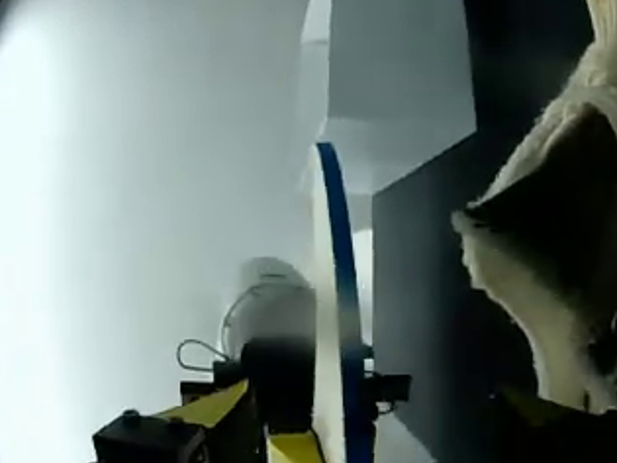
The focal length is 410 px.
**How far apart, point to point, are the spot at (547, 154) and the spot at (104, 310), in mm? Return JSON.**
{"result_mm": 1734}

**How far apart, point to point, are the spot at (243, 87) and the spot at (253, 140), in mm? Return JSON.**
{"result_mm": 232}

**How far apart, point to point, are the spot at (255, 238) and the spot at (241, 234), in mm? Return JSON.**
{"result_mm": 56}

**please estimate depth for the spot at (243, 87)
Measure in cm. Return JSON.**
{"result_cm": 162.3}

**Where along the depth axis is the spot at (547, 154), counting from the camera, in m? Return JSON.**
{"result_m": 0.124}

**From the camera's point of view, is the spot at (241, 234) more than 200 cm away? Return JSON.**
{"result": false}

